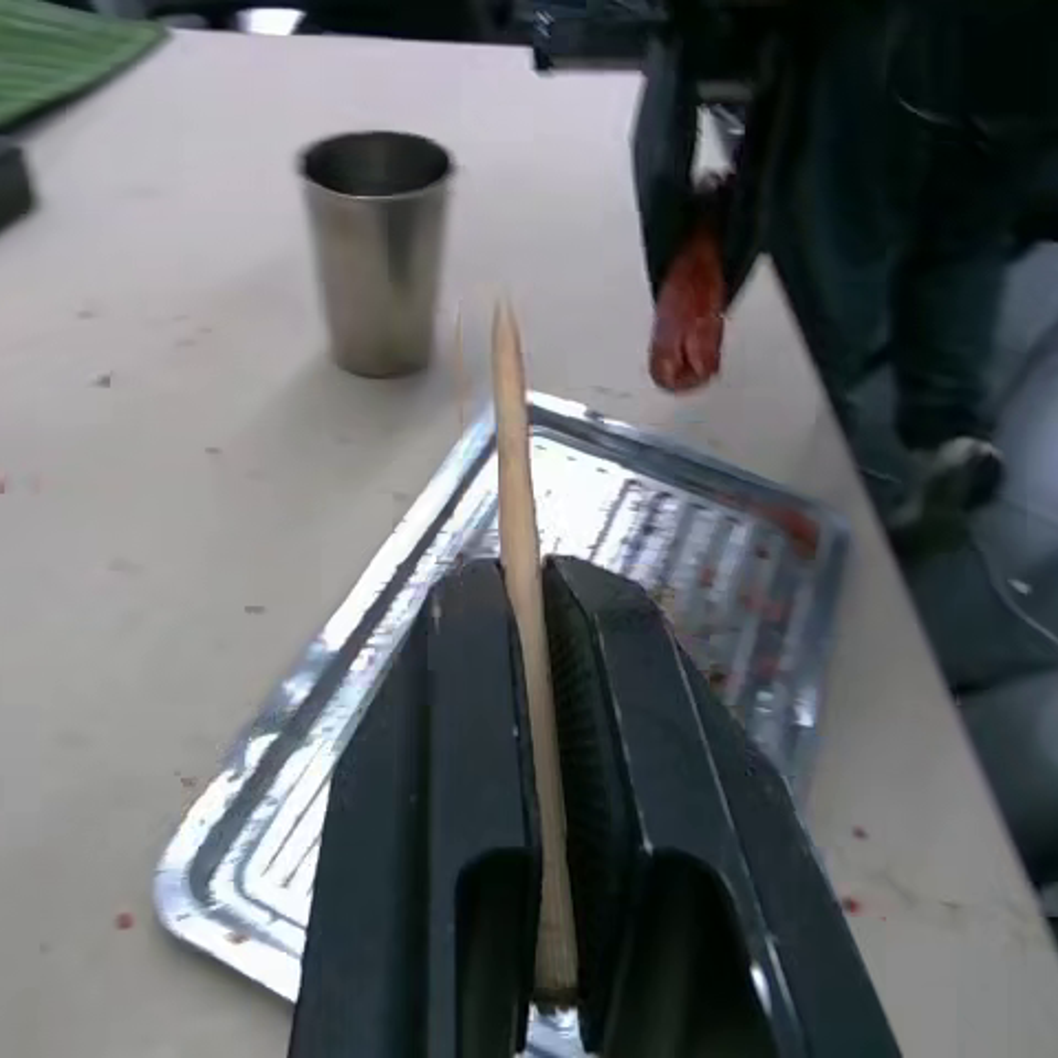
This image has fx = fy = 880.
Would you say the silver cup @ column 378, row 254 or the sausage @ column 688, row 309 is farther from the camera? The silver cup.
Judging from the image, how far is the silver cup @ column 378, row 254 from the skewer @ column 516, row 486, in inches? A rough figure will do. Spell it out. Nine inches.
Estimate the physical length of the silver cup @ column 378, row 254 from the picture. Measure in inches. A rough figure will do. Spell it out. Four inches.
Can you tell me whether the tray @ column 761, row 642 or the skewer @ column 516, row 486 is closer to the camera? The skewer.
